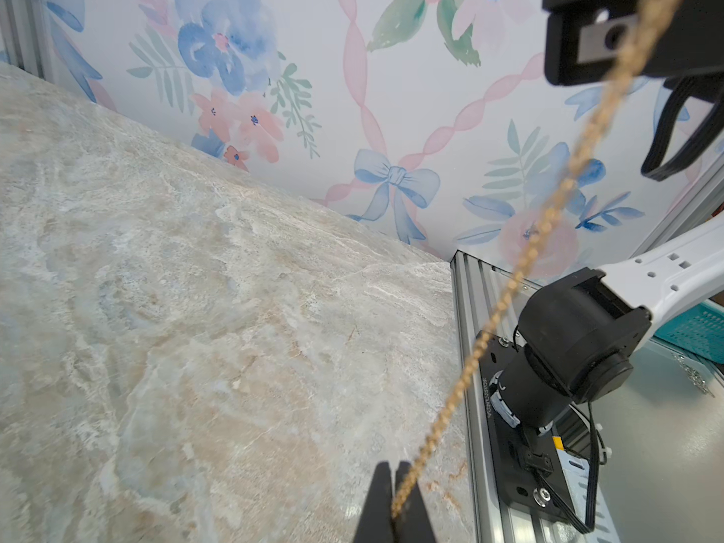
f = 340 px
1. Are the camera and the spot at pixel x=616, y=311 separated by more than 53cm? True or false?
False
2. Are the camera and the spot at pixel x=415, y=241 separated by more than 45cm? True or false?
True
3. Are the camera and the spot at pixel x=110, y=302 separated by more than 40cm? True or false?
False
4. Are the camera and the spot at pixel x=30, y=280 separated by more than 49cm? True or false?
False
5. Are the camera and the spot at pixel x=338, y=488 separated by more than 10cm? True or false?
True
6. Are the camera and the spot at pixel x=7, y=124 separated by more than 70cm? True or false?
False
